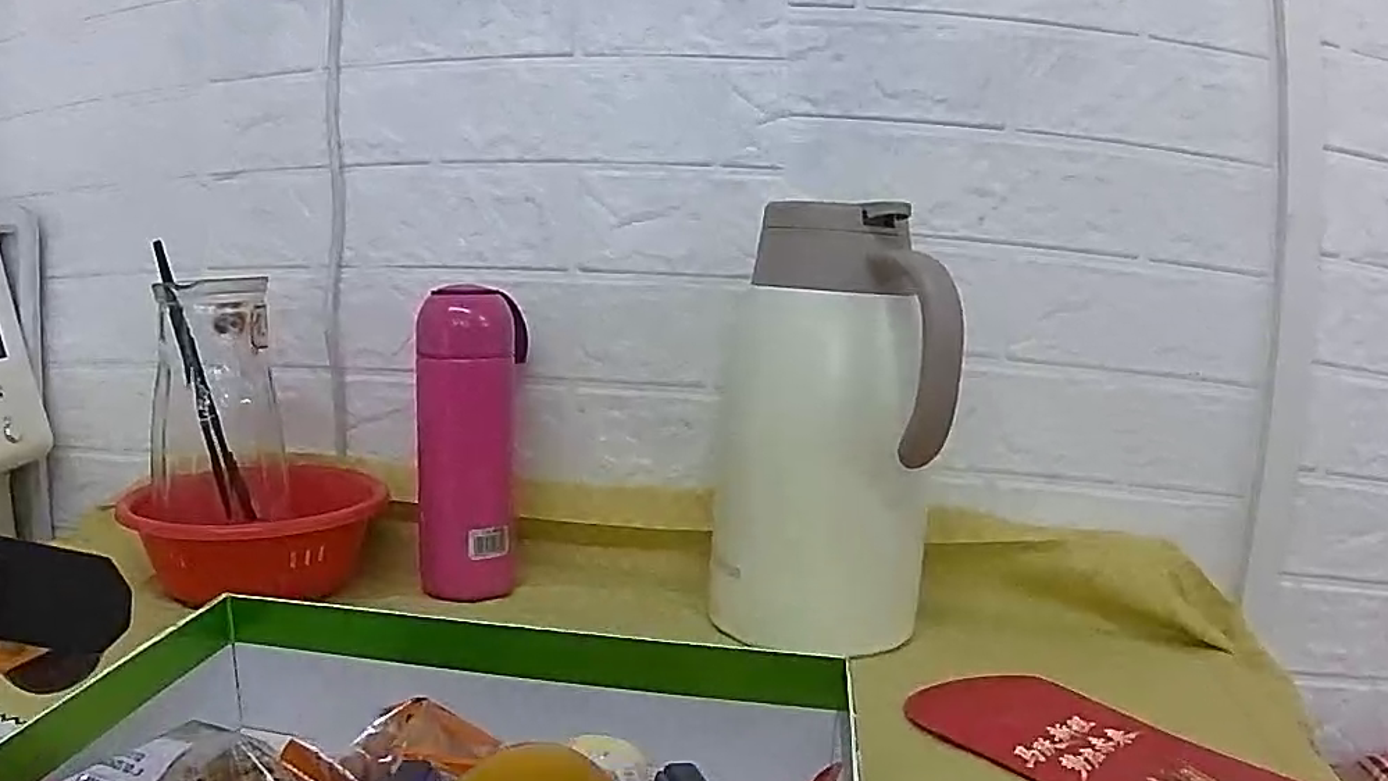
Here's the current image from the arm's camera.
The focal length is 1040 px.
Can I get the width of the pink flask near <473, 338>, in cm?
6.3 centimetres

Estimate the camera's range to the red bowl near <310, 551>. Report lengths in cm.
64.8 centimetres

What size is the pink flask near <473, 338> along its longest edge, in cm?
20.6 centimetres

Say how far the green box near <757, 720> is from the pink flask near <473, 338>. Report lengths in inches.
13.2 inches

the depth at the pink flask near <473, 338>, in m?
0.652 metres

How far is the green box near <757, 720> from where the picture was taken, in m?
0.423 metres

